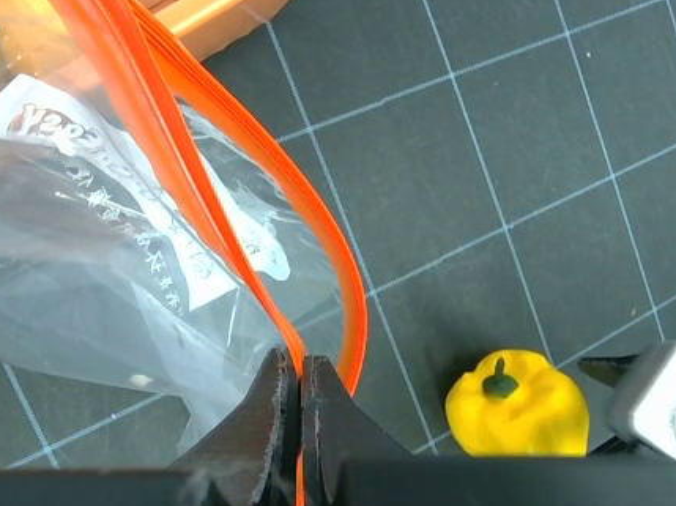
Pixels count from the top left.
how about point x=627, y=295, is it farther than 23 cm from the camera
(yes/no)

Yes.

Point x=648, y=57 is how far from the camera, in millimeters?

485 mm.

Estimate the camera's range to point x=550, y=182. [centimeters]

45 cm.

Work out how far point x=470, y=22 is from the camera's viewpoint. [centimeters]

43 cm.

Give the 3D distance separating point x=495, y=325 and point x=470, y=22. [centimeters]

20 cm.

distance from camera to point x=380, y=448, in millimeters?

86 mm.

